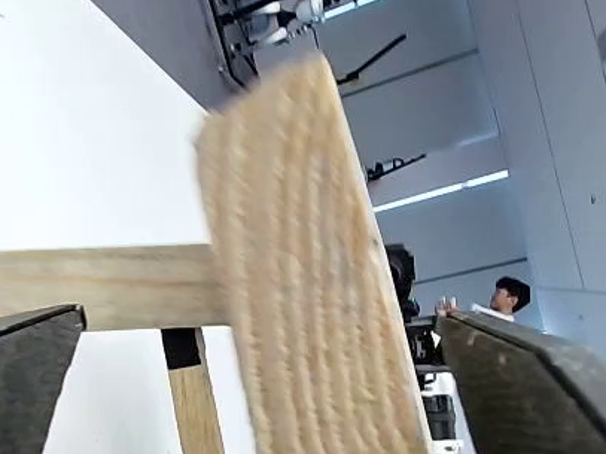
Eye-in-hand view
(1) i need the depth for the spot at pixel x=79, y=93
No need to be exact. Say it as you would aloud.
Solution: forty-five centimetres
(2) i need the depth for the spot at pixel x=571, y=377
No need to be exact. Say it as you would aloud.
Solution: six centimetres
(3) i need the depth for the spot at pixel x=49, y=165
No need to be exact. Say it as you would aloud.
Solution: thirty-seven centimetres
